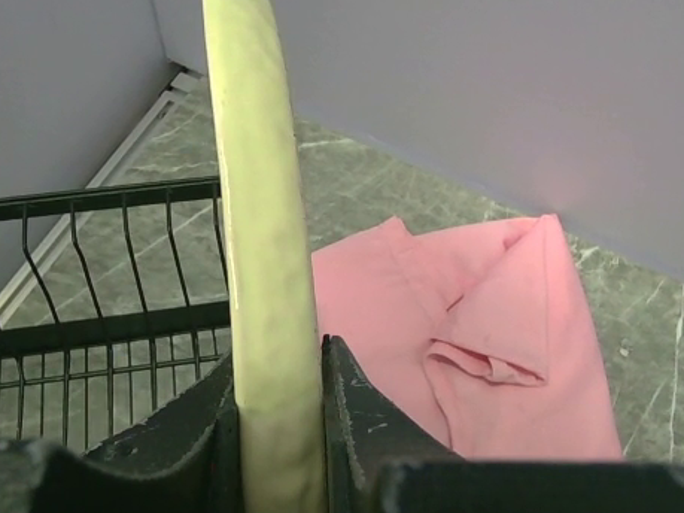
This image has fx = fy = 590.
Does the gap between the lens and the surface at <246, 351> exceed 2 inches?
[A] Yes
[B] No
[A]
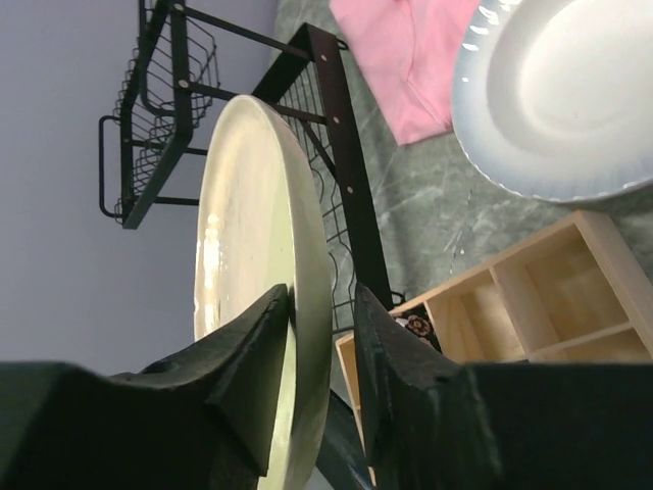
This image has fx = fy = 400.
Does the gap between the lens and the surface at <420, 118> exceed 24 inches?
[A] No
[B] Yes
[A]
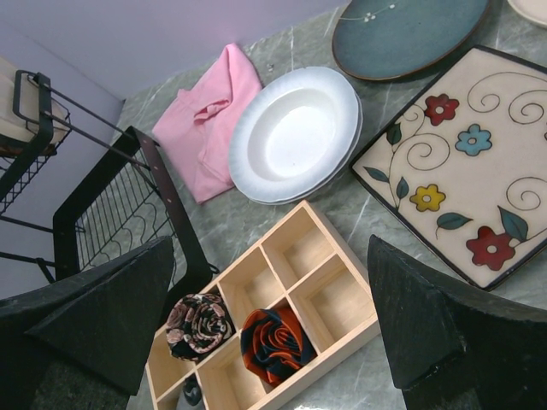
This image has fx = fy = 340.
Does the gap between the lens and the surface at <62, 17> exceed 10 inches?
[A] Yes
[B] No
[A]
